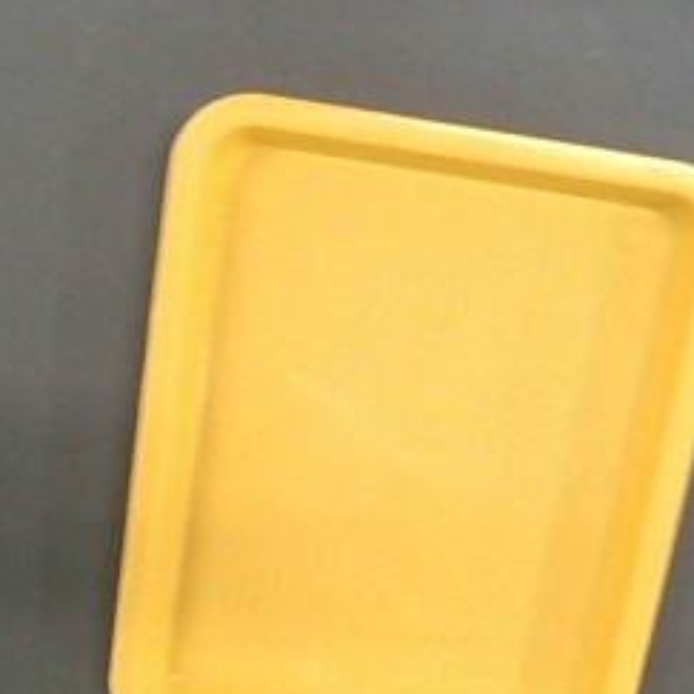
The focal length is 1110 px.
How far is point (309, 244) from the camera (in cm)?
53.8
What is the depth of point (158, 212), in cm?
53.9
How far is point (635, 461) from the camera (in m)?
0.55
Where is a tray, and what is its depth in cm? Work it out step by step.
Location: (432, 355)
Endpoints: (140, 409), (684, 496)
Size in pixels = √((684 - 140)² + (496 - 409)²) = 551 px
Actual size ≈ 26.5 cm
Depth = focal length × actual size / size in pixels = 1110 × 26.5 / 551 = 53.4 cm
